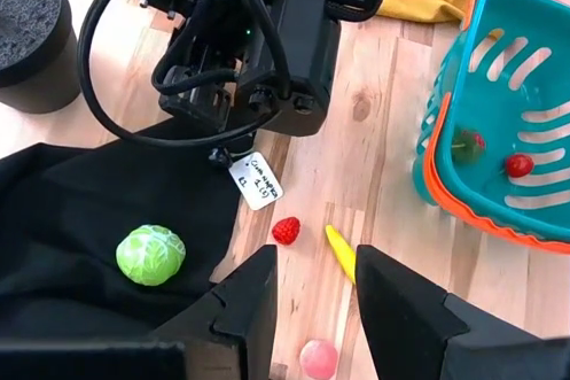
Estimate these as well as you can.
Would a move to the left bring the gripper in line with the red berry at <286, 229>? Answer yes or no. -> Yes
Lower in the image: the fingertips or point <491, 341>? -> Point <491, 341>
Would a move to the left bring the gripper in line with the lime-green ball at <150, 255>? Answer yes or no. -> Yes
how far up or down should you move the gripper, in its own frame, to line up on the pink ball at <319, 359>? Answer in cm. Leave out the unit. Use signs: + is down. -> 18.0
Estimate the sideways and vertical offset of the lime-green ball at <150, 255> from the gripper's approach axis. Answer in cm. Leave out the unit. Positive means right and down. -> [-11.9, 8.4]
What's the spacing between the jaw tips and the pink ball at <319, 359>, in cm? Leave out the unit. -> 23.7
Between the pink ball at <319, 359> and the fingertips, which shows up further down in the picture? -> The pink ball at <319, 359>
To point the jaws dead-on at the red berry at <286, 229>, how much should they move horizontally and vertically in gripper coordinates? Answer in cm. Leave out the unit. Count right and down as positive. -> [-1.4, 8.5]
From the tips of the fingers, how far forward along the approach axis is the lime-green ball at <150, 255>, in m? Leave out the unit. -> 0.160
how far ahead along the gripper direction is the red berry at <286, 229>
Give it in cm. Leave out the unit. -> 21.1
